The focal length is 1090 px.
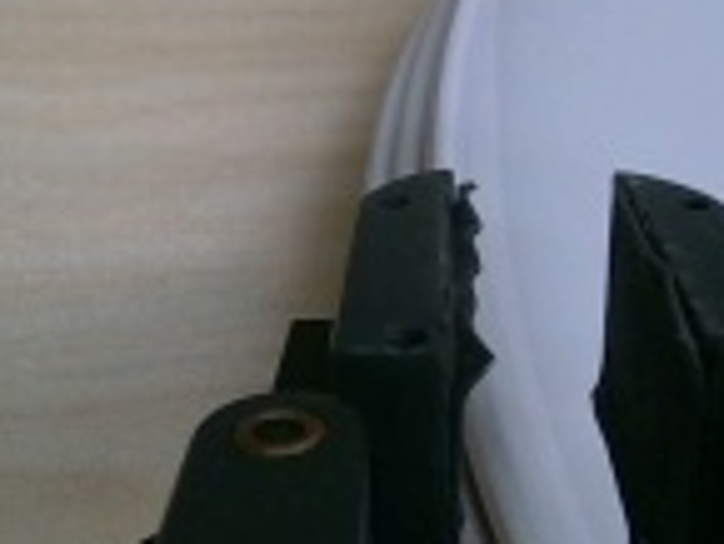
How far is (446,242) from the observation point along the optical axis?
0.094m

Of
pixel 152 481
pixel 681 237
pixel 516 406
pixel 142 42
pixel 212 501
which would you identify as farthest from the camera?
pixel 142 42

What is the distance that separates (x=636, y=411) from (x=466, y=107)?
0.188 ft

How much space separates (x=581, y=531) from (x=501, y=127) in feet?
0.205

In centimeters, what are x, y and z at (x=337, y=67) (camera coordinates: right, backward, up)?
(-0.4, -17.0, 3.2)

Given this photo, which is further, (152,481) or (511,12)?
(511,12)

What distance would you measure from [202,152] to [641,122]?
7.2cm

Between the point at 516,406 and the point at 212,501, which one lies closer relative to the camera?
the point at 212,501

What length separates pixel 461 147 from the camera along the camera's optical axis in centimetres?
13.0

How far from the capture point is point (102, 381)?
0.445ft

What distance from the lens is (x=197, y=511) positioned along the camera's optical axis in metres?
0.065

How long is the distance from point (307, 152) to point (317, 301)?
2.4cm

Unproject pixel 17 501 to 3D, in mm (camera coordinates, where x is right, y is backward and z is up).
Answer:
(-38, -126, -26)

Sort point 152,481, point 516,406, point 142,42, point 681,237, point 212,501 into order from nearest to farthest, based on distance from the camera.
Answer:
1. point 212,501
2. point 681,237
3. point 516,406
4. point 152,481
5. point 142,42

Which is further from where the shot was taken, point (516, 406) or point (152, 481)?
point (152, 481)

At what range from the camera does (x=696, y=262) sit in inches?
3.30

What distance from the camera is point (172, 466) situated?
0.135 m

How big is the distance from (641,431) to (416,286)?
22mm

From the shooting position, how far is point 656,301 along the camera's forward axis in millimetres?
84

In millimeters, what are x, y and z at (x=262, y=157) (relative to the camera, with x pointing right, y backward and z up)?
(-14, -158, 17)

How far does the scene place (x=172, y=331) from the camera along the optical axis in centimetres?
14.2

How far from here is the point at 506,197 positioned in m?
0.149
